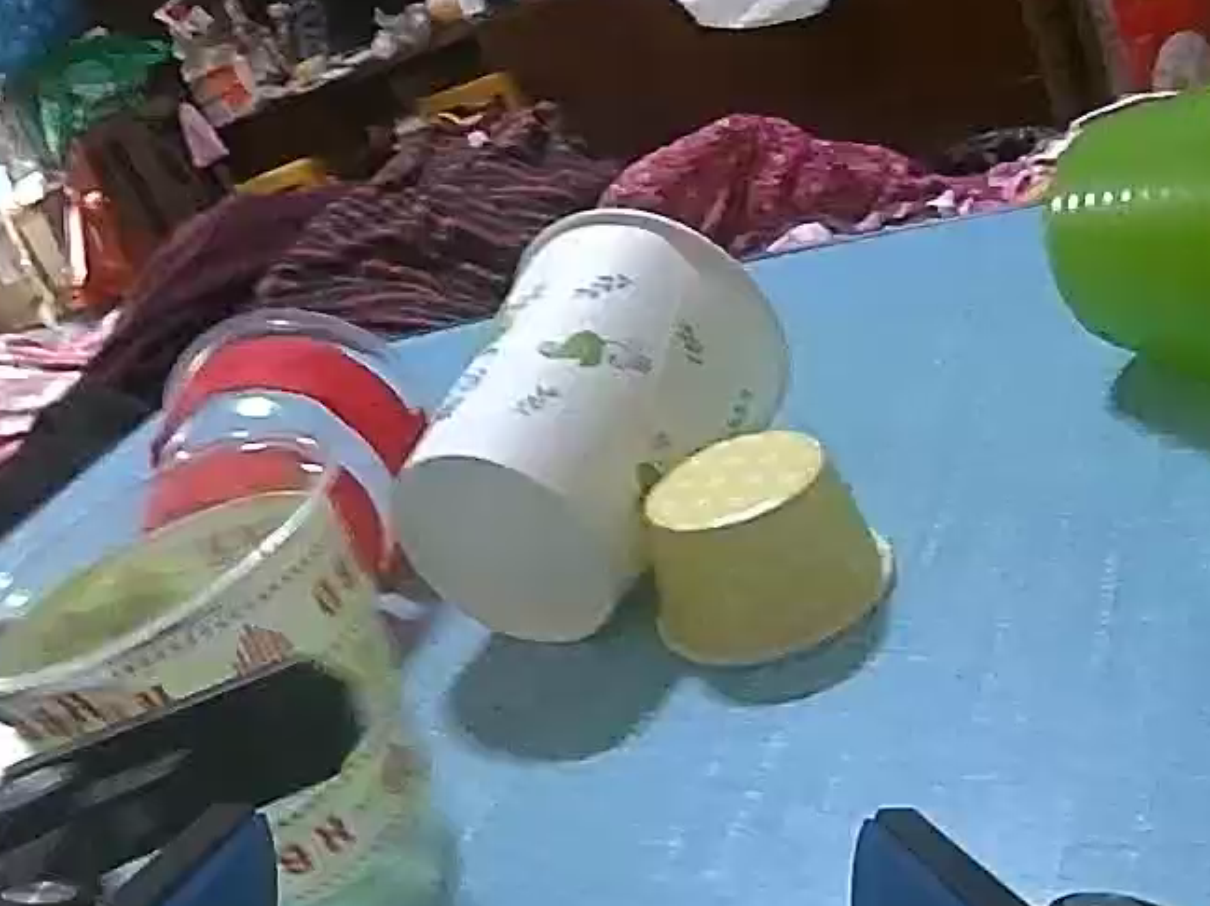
Estimate the width of the small yellow cup near <770, 560>: is it below 1.7 cm?
Answer:
no
For reaching the small yellow cup near <770, 560>, does the white paper cup near <636, 349> go up or down in the picture?
Answer:
down
